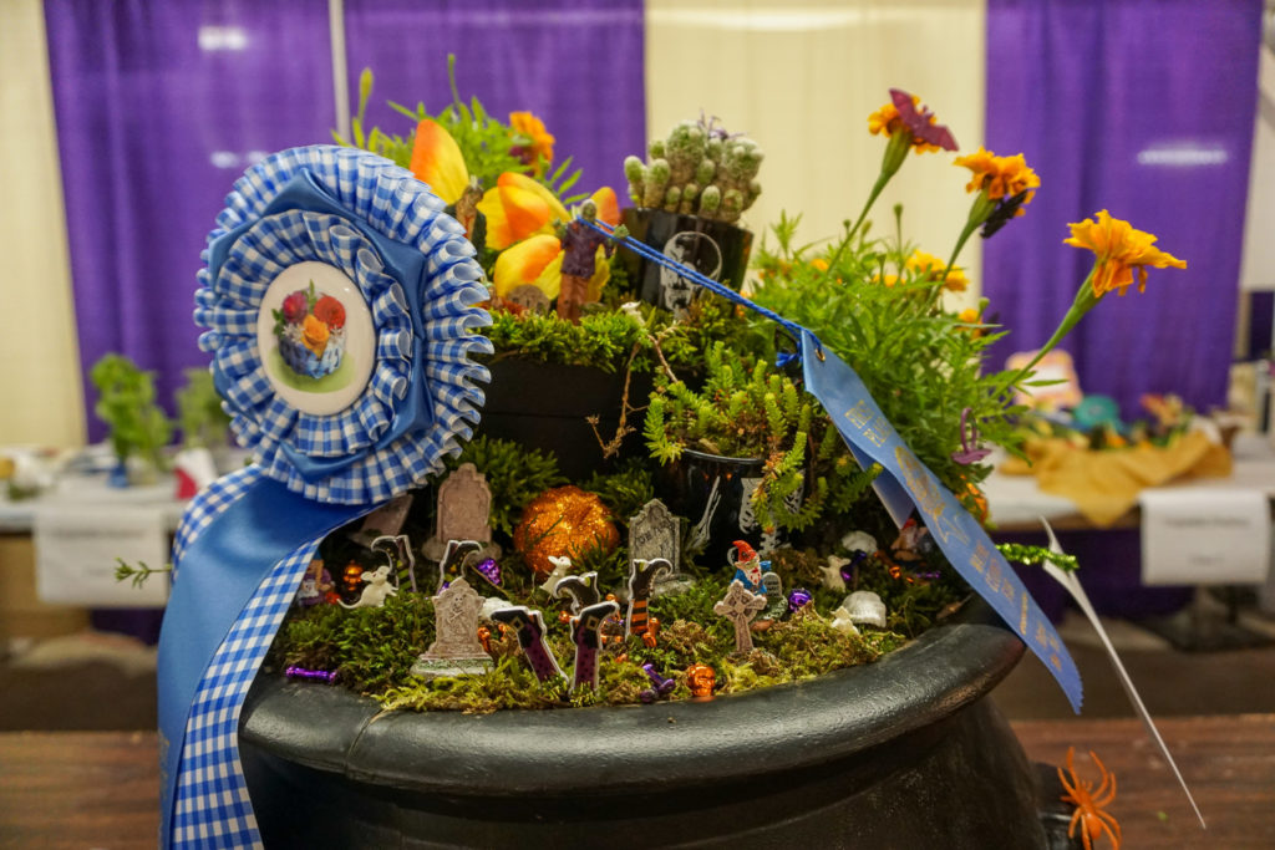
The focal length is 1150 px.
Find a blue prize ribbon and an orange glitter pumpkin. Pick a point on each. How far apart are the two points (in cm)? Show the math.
Blue prize ribbon: at (902, 479), depth ≈ 49.6 cm
Orange glitter pumpkin: at (564, 527), depth ≈ 51.4 cm
Difference across the image ≈ 14.8 cm
Depth difference = 51.4 - 49.6 = 1.8 cm
Straight-line distance = √(difference across the image² + depth difference²) = √(14.8² + 1.8²) = 14.9 cm
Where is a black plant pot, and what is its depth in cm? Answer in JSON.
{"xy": [563, 411], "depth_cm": 54.5}
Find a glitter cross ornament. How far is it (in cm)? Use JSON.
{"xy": [740, 614], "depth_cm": 46.0}
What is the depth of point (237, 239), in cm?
52.0
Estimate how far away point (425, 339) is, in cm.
50.1
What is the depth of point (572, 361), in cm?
53.2
